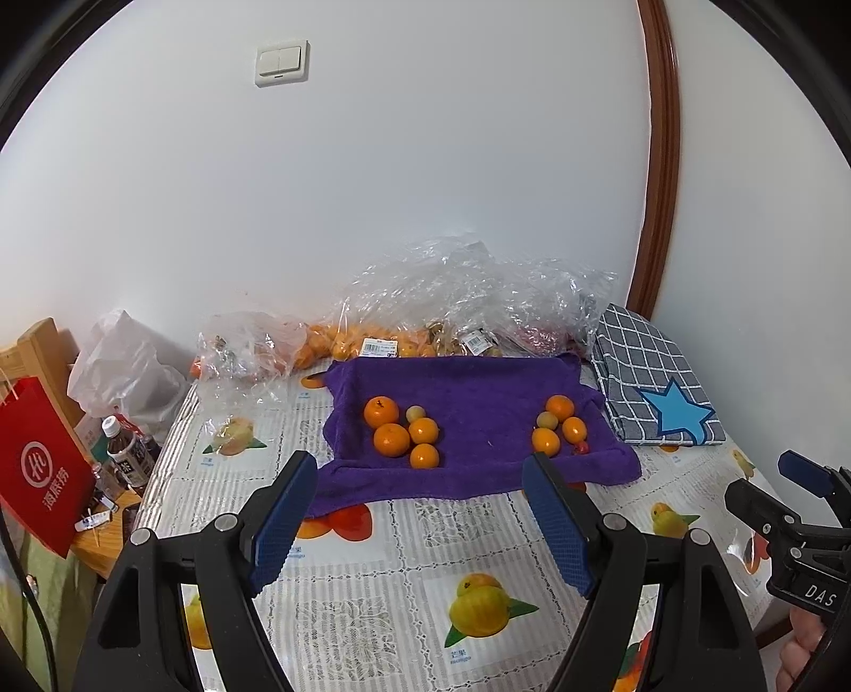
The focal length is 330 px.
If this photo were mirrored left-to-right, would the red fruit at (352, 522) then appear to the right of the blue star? yes
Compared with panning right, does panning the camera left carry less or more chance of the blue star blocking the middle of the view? less
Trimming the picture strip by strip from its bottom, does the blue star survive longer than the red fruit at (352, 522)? yes
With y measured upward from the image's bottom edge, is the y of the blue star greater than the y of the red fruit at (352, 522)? yes
